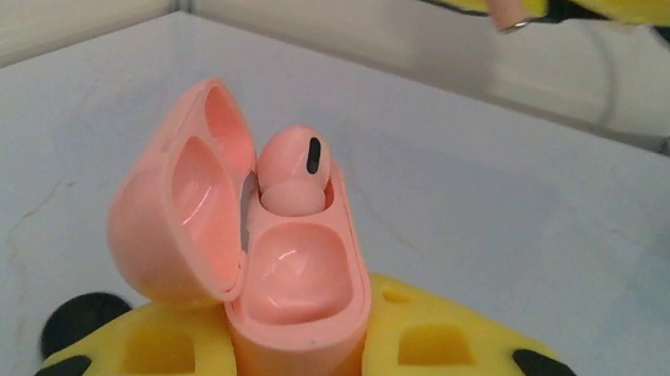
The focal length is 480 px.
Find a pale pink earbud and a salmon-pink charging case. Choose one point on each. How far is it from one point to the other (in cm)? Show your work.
Pale pink earbud: at (295, 163), depth ≈ 9.4 cm
Salmon-pink charging case: at (295, 294), depth ≈ 7.2 cm
Difference in the image plane ≈ 1.8 cm
Depth difference = 9.4 − 7.2 = 2.2 cm
Straight-line distance = √(difference in the image plane² + depth difference²) = √(1.8² + 2.2²) = 2.8 cm
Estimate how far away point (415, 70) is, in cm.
70.5
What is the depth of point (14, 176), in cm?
38.0
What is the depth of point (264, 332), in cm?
6.5
